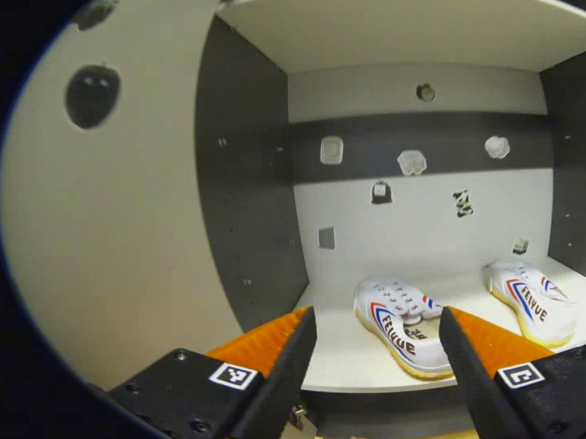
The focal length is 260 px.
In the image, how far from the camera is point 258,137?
30.3cm

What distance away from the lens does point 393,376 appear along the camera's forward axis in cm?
20.0

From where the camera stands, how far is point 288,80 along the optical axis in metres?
0.389

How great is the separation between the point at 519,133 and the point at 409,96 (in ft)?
0.660

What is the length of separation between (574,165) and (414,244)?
32.0cm

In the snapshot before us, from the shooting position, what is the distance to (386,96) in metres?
0.340

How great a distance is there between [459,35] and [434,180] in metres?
0.260

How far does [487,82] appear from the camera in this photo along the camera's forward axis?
0.871 ft

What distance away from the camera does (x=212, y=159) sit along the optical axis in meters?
0.213

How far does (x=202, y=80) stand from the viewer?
0.180 m

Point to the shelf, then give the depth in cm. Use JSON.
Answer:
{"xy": [353, 361], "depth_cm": 24.2}

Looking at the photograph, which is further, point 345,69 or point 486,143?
point 345,69

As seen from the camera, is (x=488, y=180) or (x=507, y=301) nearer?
(x=507, y=301)

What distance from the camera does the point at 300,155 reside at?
424mm

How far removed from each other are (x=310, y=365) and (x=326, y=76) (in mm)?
468

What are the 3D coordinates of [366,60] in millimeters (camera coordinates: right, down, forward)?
(93, -282, 318)

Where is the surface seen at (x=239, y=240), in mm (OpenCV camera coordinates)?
(-55, 24, 257)

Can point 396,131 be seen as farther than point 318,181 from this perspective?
No
